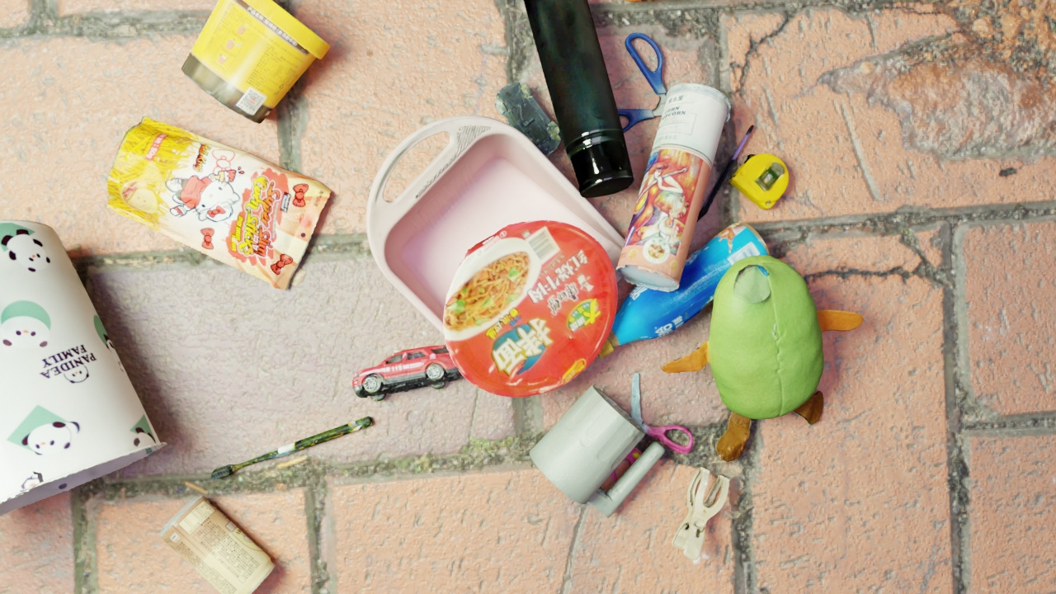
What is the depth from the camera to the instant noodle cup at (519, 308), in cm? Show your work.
Edge pixels: (530, 221), (529, 396)
Physical span parallel to the image plane ≈ 18.3 cm
Apparent span = √((530 − 529)² + (396 − 221)²) = 175 px
Focal length ≈ 760 px
Distance = focal length × physical span / apparent span = 760 × 18.3 / 175 = 79.5 cm
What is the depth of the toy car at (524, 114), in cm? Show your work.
Edge pixels: (503, 86), (554, 151)
Physical span parallel to the image plane ≈ 9.2 cm
Apparent span = √((554 − 503)² + (151 − 86)²) = 83 px
Distance = focal length × physical span / apparent span = 760 × 9.2 / 83 = 84.2 cm
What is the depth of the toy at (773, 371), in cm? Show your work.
Edge pixels: (814, 301), (716, 449)
Physical span parallel to the image plane ≈ 19.4 cm
Apparent span = √((814 − 716)² + (449 − 301)²) = 178 px
Distance = focal length × physical span / apparent span = 760 × 19.4 / 178 = 82.8 cm
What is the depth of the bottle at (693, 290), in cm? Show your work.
Edge pixels: (600, 355), (767, 245)
Physical span parallel to the image plane ≈ 22.3 cm
Apparent span = √((767 − 600)² + (355 − 245)²) = 200 px
Distance = focal length × physical span / apparent span = 760 × 22.3 / 200 = 84.7 cm
